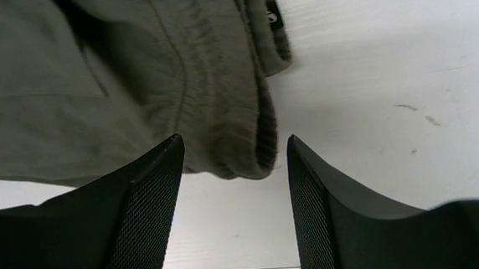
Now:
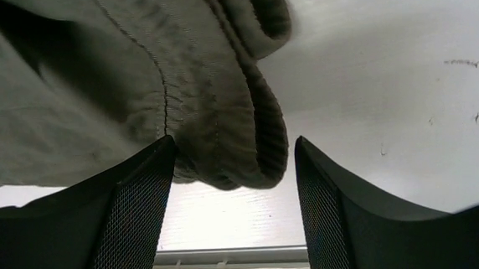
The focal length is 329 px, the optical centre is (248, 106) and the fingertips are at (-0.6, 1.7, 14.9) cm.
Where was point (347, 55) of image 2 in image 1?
[326, 91]
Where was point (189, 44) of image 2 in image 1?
[219, 54]
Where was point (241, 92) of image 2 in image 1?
[250, 98]
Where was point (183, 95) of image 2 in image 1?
[200, 95]
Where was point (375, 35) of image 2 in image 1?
[347, 78]
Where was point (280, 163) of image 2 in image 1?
[269, 163]
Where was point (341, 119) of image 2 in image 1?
[315, 143]
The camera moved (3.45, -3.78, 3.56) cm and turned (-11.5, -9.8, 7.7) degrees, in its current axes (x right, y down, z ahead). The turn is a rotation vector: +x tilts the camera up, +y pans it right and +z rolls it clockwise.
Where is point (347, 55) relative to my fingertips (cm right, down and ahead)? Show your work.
Match in image 1: (326, 91)
Lens distortion: small
With the camera's turn undone = (326, 91) rotated by (11.5, 9.8, -7.7) degrees = (385, 5)
Shift in y = 5 - 55 = -50 px
Pixels from centre = 5 - 106 = -101 px
Depth = (focal length · move down - pixels from centre · move ahead) / shift = (329 · (-3.78) - (-101) · 3.56) / (-50) = (-1243.62 - (-359.56)) / (-50) = -884.06 / (-50) = 17.7 cm
Right of the camera = (x - centre x) · depth / focal length = (347 - 248) · 17.7 / 329 = 5.3 cm
Down from the camera = (y - centre y) · depth / focal length = (55 - 106) · 17.7 / 329 = -2.7 cm
Offset = (right, down, depth) - fingertips = (5.3, -2.7, 17.7) - (-0.6, 1.7, 14.9) = (5.9, -4.4, 2.8) cm
Between the fingers? no
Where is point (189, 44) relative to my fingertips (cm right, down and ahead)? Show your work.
Match in image 1: (219, 54)
Lens distortion: small
With the camera's turn undone = (219, 54) rotated by (11.5, 9.8, -7.7) degrees = (264, -16)
Shift in x = 264 - 189 = 75 px
Pixels from centre = 264 - 248 = 16 px
Depth = (focal length · move right - pixels from centre · move ahead) / shift = (329 · 3.45 - 16 · 3.56) / 75 = (1135.05 - 56.96) / 75 = 1078.09 / 75 = 14.4 cm
Right of the camera = (x - centre x) · depth / focal length = (189 - 248) · 14.4 / 329 = -2.6 cm
Down from the camera = (y - centre y) · depth / focal length = (44 - 106) · 14.4 / 329 = -2.7 cm
Offset = (right, down, depth) - fingertips = (-2.6, -2.7, 14.4) - (-0.6, 1.7, 14.9) = (-2.0, -4.4, -0.5) cm
Between the fingers? no
